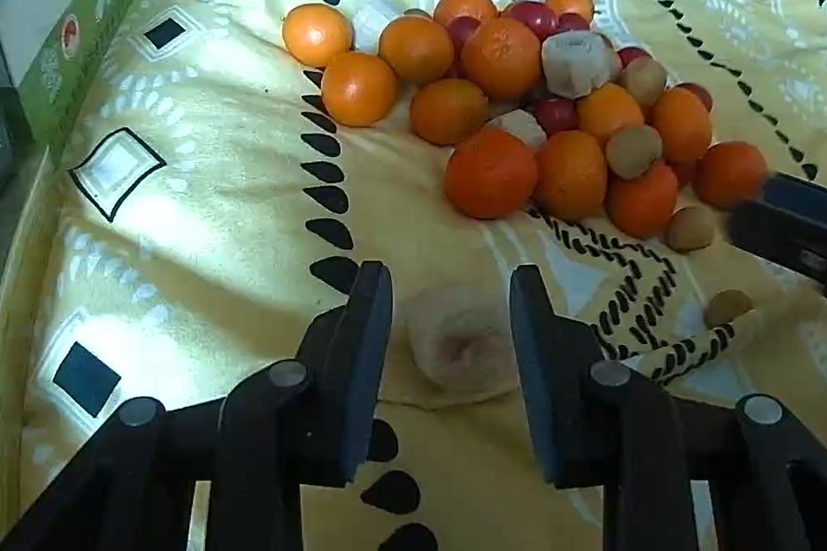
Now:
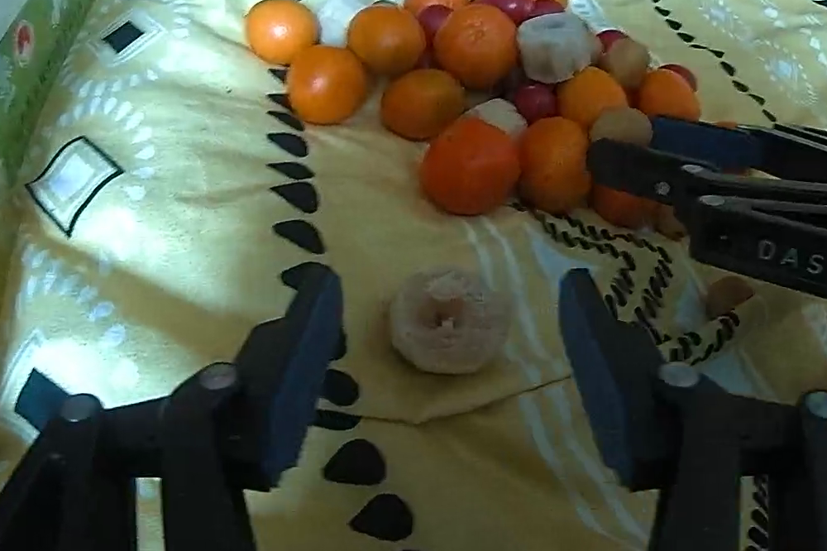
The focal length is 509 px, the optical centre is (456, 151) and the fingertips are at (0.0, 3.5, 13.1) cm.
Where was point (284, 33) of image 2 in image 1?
[319, 38]
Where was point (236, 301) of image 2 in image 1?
[270, 290]
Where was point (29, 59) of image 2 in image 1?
[74, 52]
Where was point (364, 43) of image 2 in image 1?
[395, 51]
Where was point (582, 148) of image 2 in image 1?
[597, 161]
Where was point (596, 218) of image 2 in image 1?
[609, 227]
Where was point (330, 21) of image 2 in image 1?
[364, 28]
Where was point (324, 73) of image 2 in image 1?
[357, 78]
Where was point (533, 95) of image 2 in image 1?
[553, 109]
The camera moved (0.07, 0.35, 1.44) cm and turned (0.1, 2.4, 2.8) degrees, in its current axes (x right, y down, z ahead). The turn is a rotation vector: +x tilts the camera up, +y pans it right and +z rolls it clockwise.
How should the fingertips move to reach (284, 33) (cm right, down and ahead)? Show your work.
Same point in image 1: (319, 38)
Lens distortion: too large to triangulate
Depth by eye ≈ 23.7 cm
Right of the camera ≈ -8.5 cm
Down from the camera ≈ -5.8 cm
From the fingertips = (right, down, depth) − fingertips = (-8.5, -5.8, 23.7) − (0.0, 3.5, 13.1) = (-8.5, -9.3, 10.6) cm
Is that point where the fingertips would close? no
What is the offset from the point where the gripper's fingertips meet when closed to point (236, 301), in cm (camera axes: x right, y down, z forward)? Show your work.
Same point in image 1: (270, 290)
Lens distortion: too large to triangulate
Depth by eye ≈ 13.9 cm
Right of the camera ≈ -6.6 cm
Down from the camera ≈ 4.5 cm
From the fingertips = (right, down, depth) − fingertips = (-6.6, 4.5, 13.9) − (0.0, 3.5, 13.1) = (-6.6, 1.0, 0.8) cm
Is that point where the fingertips would close? no
